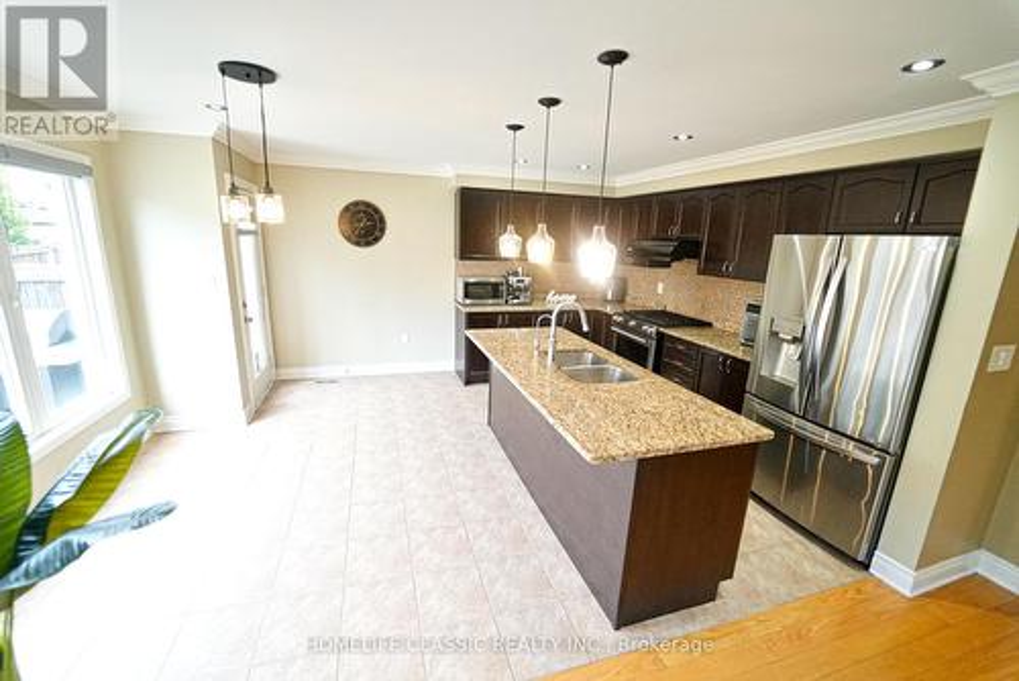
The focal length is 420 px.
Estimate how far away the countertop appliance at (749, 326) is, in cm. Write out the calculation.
Endpoints: (753, 301), (747, 345)
True size ≈ 37.2 cm
Apparent size = √((753 - 747)² + (345 - 301)²) = 44 px
Distance from the camera = focal length · true size / apparent size = 420 · 37.2 / 44 = 355.1 cm
